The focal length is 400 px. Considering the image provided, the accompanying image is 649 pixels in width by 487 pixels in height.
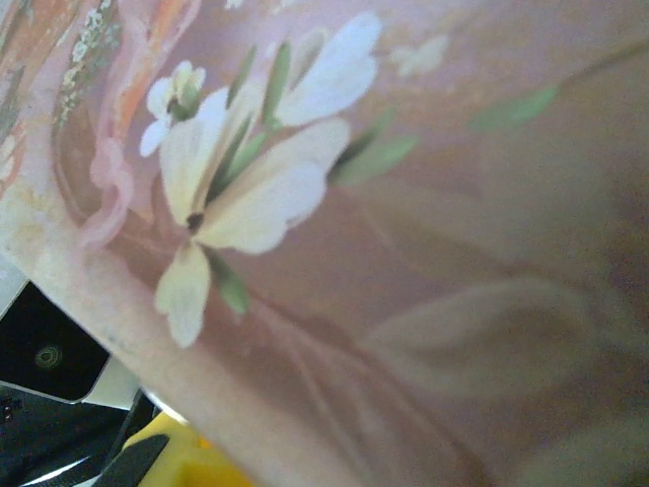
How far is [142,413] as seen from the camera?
15.7 centimetres

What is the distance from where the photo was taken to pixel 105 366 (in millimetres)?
154

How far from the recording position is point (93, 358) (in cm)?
14.8

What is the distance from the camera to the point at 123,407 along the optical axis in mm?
162

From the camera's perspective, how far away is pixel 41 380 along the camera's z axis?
5.36 inches

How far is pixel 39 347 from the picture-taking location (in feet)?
0.438

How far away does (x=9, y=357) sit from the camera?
0.128 meters

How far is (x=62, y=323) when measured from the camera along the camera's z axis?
0.140m
